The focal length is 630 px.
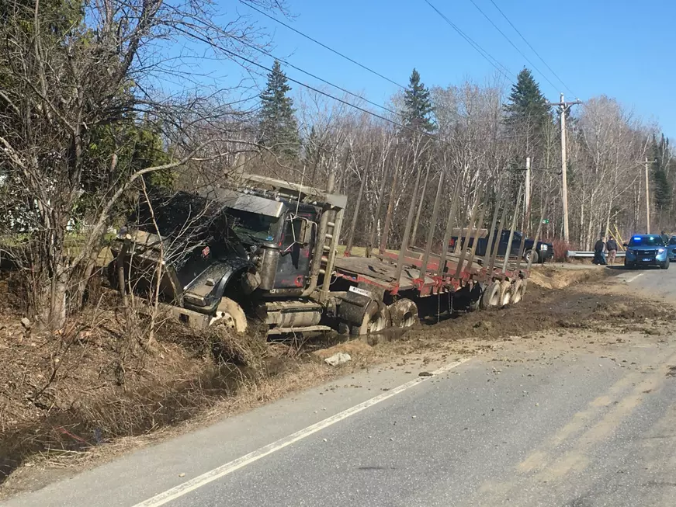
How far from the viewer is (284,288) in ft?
36.0

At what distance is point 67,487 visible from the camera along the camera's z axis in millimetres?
4897

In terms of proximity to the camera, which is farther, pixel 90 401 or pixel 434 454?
pixel 90 401

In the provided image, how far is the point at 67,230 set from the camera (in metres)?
8.37

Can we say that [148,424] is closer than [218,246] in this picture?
Yes

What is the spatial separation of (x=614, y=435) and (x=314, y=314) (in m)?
6.66

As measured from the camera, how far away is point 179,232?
961cm

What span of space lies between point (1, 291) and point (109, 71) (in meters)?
4.07

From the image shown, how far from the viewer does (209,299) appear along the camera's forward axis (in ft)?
31.3

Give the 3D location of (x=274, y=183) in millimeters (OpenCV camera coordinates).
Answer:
(-1126, -1235, 11167)

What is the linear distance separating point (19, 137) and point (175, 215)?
3.03 meters

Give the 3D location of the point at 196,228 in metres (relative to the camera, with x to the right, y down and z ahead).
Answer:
(-2.05, -0.36, 9.14)

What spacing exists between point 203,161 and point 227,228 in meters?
1.91

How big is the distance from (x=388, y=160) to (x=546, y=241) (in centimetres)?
1063

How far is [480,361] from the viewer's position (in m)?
9.46

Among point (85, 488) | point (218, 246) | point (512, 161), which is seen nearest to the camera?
point (85, 488)

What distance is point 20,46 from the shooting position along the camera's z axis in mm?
7421

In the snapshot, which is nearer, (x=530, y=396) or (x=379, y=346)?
(x=530, y=396)

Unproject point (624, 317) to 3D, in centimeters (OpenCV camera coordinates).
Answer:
(632, 142, 1397)

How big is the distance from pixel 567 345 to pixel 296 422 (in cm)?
611

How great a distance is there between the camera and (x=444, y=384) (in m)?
7.99

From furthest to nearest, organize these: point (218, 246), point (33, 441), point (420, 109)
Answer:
point (420, 109) → point (218, 246) → point (33, 441)

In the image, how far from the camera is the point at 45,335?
8.21 metres
